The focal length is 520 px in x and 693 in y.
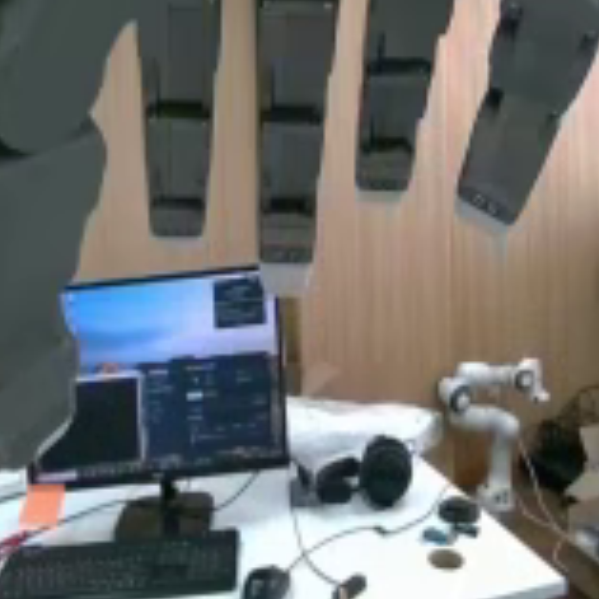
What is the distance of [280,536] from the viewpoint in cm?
100.4

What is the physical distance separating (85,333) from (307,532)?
54.1 centimetres

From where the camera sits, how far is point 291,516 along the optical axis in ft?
3.50

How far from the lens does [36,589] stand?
2.800 feet

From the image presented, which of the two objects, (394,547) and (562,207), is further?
(562,207)

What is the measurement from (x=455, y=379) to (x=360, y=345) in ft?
1.64

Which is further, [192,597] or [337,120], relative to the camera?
[337,120]

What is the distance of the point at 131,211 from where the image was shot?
8.192 feet

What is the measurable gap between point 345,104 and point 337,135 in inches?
4.91

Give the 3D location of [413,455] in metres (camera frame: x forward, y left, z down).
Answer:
(1.252, -0.269, 0.279)

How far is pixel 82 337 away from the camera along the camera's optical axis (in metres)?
1.06

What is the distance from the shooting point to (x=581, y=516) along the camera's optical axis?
2133mm

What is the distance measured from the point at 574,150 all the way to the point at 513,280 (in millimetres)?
701

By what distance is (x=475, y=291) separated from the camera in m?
2.91

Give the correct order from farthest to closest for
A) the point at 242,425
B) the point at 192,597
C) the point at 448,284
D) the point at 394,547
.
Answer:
the point at 448,284
the point at 242,425
the point at 394,547
the point at 192,597

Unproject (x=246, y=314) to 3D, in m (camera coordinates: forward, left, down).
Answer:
(1.080, 0.112, 0.024)

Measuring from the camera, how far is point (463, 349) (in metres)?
2.87

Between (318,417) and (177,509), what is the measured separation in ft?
1.11

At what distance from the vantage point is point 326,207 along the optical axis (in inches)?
102.88

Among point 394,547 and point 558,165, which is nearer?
point 394,547

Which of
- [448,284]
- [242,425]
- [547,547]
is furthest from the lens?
[448,284]

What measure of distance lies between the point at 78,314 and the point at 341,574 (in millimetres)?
648

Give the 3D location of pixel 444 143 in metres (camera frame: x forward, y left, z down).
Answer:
(2.842, -0.772, -0.631)
